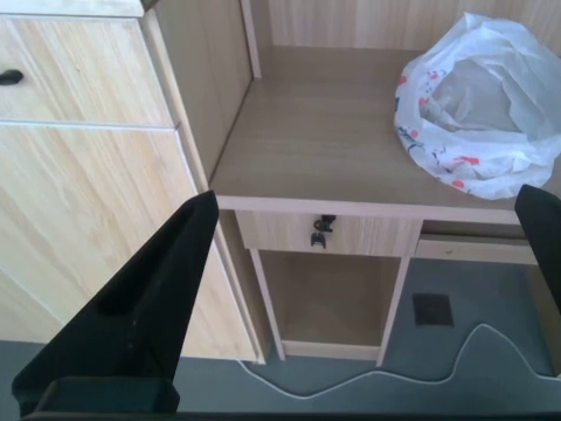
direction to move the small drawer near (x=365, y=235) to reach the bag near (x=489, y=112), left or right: right
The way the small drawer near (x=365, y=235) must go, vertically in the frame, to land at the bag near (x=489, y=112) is up.
